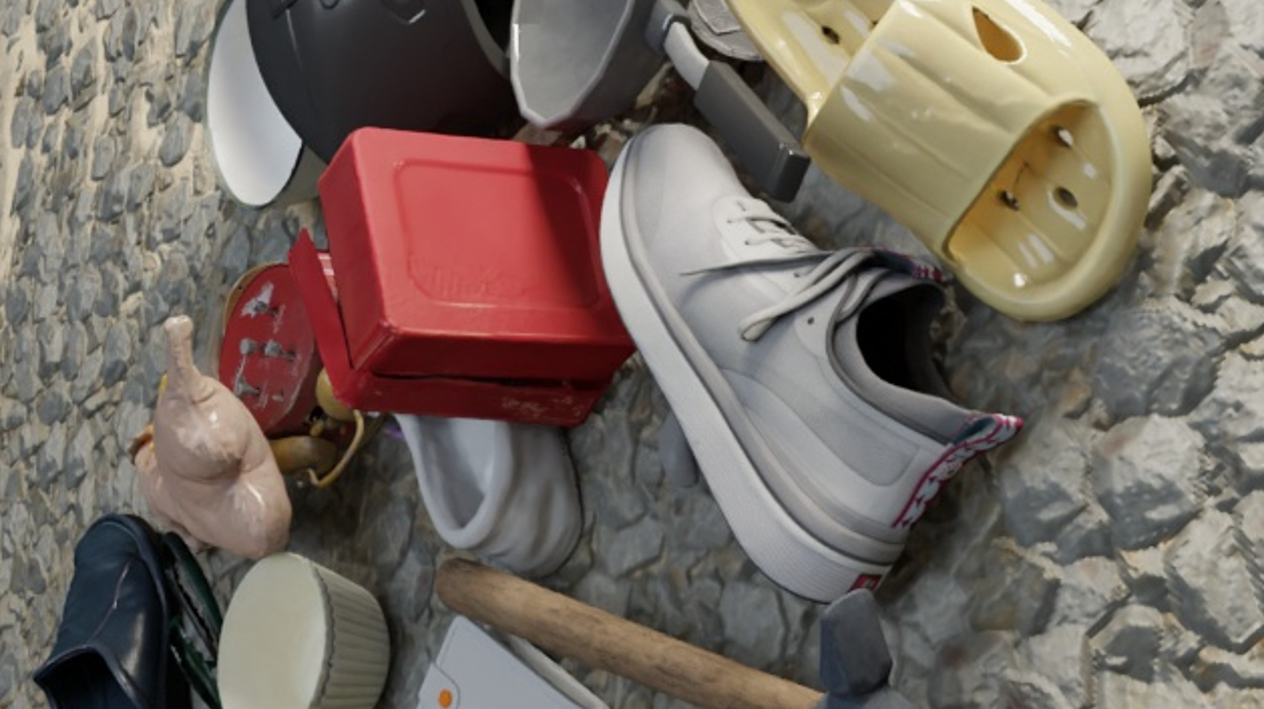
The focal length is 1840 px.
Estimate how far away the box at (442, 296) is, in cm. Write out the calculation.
Edge pixels: (293, 276), (605, 276)
Actual span across the line of sight ≈ 16.2 cm
Span in pixels = 605 - 293 = 312 px
Distance from the camera = focal length · actual span / span in pixels = 1840 · 16.2 / 312 = 95.5 cm
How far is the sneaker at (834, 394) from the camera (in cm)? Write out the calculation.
Edge pixels: (638, 131), (892, 567)
Actual span across the line of sight ≈ 22.8 cm
Span in pixels = √((892 - 638)² + (567 - 131)²) = 505 px
Distance from the camera = focal length · actual span / span in pixels = 1840 · 22.8 / 505 = 83.1 cm
